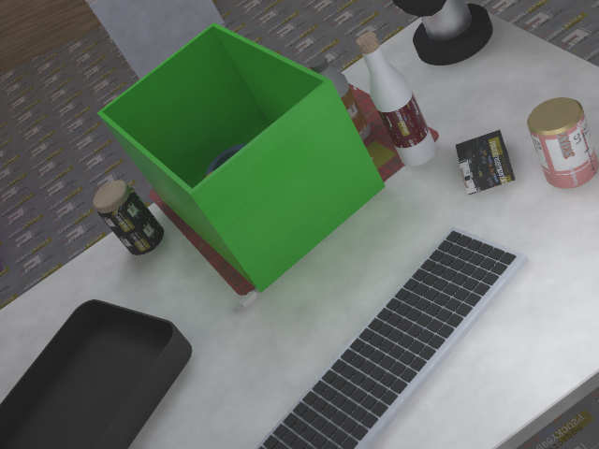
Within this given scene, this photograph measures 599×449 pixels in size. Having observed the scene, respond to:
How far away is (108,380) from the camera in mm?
1345

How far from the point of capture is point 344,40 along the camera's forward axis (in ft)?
9.87

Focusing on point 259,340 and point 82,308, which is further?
point 82,308

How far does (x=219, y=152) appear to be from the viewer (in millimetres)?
1637

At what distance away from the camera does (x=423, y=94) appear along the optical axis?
1508 mm

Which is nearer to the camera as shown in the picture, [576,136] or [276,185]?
[576,136]

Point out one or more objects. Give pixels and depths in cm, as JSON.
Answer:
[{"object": "jar", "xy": [128, 217], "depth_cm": 147.6}, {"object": "bottle", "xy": [396, 105], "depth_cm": 130.4}]

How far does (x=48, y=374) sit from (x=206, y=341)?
28.1 centimetres

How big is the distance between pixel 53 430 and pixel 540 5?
2.00 m

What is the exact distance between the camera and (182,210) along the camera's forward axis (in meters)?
1.43

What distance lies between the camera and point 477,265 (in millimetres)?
1167

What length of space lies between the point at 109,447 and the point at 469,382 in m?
0.51

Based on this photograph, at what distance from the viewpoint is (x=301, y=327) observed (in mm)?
1250

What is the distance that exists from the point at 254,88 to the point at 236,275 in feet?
1.27

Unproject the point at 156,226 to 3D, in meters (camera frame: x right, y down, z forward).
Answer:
(-0.250, 0.004, 1.527)

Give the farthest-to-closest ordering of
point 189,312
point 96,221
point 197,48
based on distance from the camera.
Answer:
point 96,221
point 197,48
point 189,312

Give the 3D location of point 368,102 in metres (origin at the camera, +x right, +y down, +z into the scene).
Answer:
(0.123, -0.218, 1.559)

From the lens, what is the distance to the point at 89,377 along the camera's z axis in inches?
53.88
